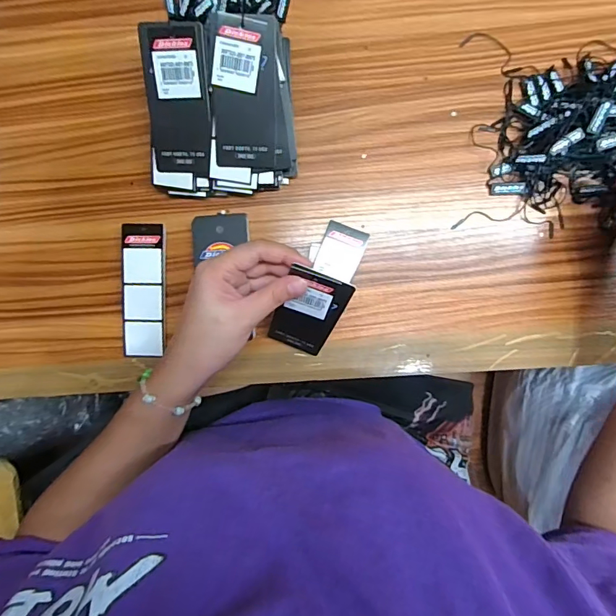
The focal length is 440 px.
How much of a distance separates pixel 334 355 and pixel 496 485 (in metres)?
1.000

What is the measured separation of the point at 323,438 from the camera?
1.098 feet

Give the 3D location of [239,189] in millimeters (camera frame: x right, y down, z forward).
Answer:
(-60, -104, 386)

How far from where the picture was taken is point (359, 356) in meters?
0.405

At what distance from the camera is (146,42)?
34.0 centimetres

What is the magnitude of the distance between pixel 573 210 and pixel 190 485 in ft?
1.236

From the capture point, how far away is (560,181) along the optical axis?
380 mm

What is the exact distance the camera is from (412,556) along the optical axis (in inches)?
8.98

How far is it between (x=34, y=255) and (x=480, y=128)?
0.425 meters

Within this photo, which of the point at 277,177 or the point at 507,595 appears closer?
the point at 507,595

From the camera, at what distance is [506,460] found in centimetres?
108.9

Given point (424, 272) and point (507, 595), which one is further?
point (424, 272)

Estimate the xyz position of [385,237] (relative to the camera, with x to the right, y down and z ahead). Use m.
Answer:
(0.069, -0.063, 0.393)

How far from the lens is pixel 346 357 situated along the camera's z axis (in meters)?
0.406

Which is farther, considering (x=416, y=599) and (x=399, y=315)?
(x=399, y=315)

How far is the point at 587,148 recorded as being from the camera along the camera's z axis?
362mm

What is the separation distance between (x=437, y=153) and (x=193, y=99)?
8.27 inches

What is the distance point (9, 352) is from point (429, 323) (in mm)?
402

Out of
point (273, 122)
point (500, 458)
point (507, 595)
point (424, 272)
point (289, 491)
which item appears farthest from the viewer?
point (500, 458)

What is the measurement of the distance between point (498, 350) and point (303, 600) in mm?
274

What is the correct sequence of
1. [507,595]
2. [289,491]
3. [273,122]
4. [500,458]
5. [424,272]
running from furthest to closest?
[500,458] > [424,272] > [273,122] > [289,491] > [507,595]

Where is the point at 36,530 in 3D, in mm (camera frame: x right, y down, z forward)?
(-208, 170, 338)

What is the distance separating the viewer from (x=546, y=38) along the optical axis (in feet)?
1.233
